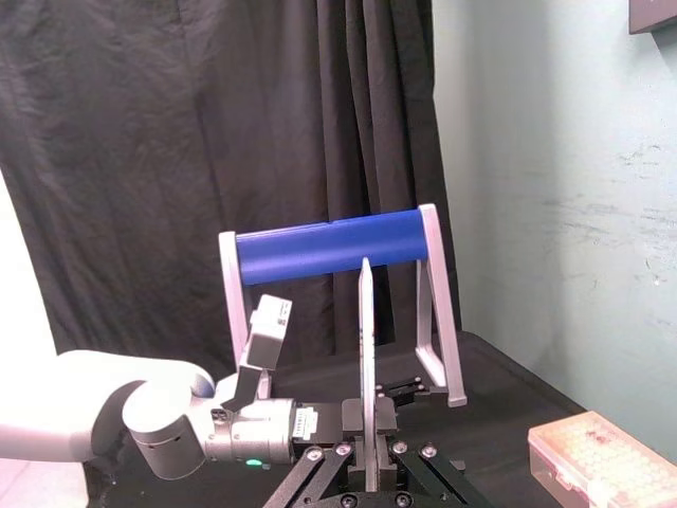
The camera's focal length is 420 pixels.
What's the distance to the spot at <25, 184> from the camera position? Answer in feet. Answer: 4.4 feet
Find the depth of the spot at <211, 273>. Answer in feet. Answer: 4.3 feet
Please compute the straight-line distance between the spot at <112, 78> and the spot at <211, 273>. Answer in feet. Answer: 2.1 feet
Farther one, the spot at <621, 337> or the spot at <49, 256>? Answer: the spot at <49, 256>
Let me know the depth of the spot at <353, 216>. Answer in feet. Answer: 3.6 feet
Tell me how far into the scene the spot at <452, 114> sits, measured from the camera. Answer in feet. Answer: 4.2 feet
